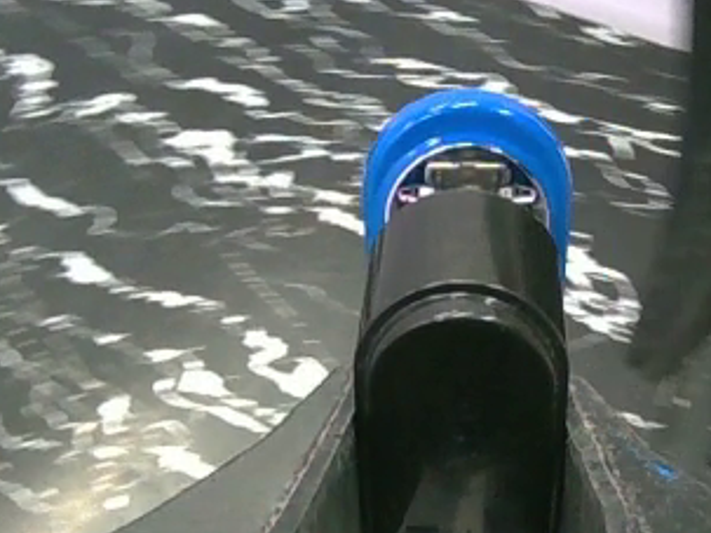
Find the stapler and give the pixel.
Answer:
[465,181]

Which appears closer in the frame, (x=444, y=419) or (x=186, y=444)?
(x=444, y=419)

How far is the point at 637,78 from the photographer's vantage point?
70.4cm

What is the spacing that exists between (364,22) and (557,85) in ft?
0.527

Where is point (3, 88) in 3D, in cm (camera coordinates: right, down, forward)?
(-24.5, -12.5, 68.1)

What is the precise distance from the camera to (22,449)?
1.694 feet

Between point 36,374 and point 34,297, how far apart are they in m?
0.054

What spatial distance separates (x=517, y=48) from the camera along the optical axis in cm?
72.1

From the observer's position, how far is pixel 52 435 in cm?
52.1

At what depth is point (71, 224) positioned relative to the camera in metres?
0.609

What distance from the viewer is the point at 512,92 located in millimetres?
691

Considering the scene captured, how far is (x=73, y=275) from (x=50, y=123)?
134mm

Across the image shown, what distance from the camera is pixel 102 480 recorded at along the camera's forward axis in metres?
0.506

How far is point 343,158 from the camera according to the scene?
647 mm

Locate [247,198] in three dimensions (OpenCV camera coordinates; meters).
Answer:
(-0.070, -0.045, 0.624)

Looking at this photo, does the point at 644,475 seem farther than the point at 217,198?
No
